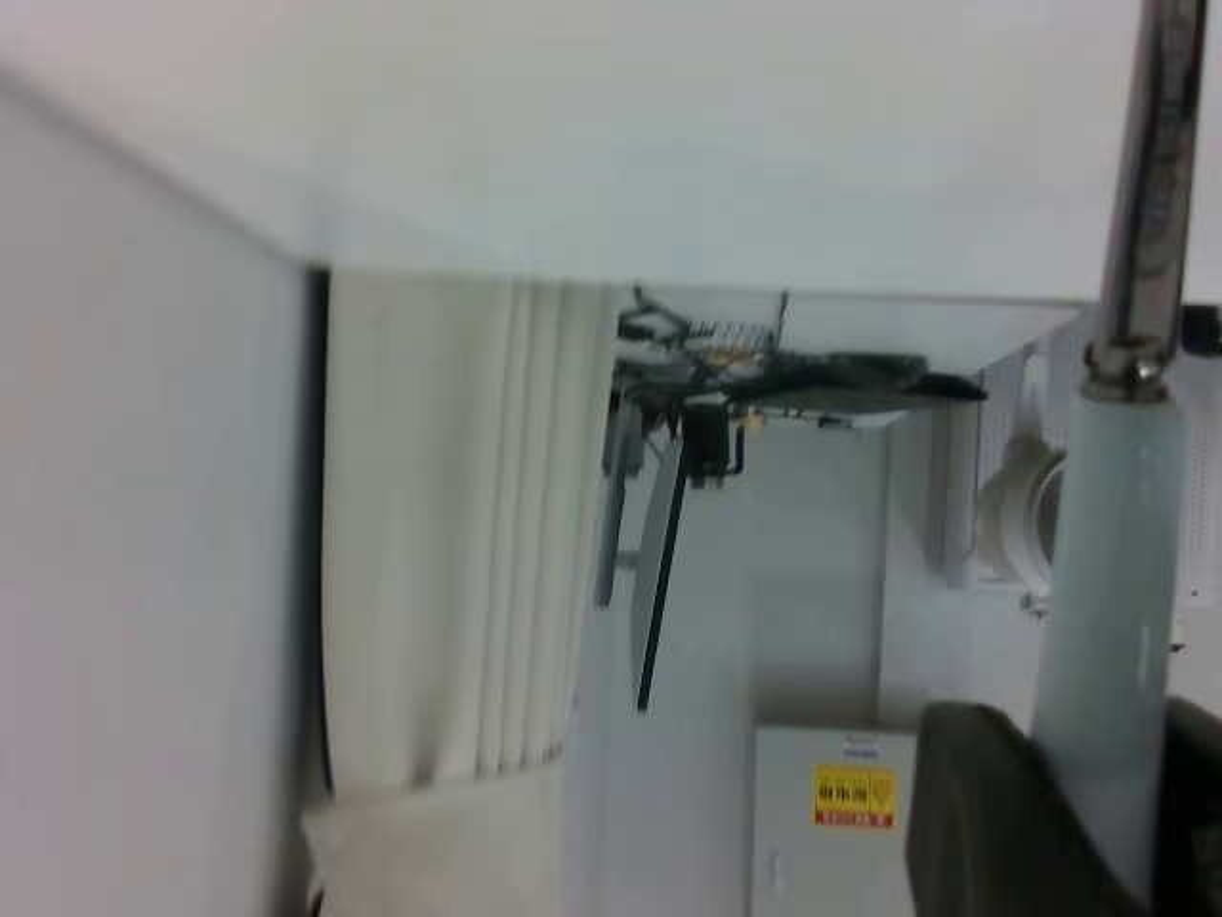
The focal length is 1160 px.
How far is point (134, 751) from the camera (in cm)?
53.3
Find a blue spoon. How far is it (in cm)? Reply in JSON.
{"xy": [1117, 631], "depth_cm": 11.3}
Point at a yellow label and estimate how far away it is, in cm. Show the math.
Pixel: (854, 793)
Opposite edges: (812, 796), (894, 796)
Size in pixels = 894 - 812 = 82 px
Actual size ≈ 16.4 cm
Distance from the camera = focal length × actual size / size in pixels = 1160 × 16.4 / 82 = 232.0 cm
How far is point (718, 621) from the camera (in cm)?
248.4
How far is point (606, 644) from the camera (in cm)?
252.1
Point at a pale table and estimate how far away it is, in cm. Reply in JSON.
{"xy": [669, 134], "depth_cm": 42.0}
